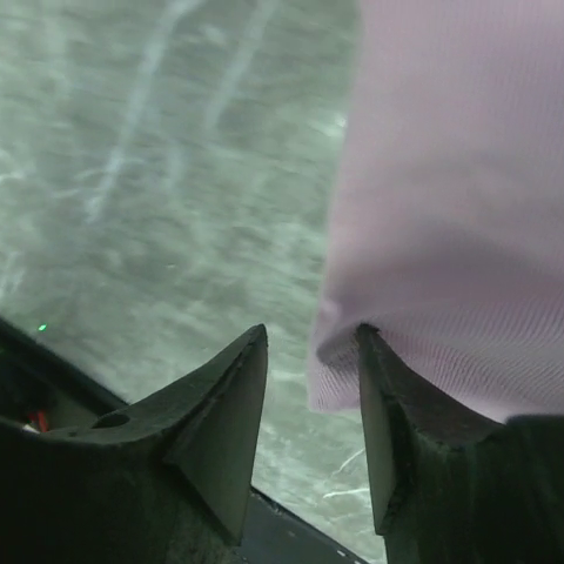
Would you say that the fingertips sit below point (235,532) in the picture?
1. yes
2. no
2
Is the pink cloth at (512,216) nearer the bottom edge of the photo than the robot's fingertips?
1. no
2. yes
1
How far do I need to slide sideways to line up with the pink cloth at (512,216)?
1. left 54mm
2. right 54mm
2
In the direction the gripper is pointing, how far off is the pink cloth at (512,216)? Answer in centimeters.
0.9cm
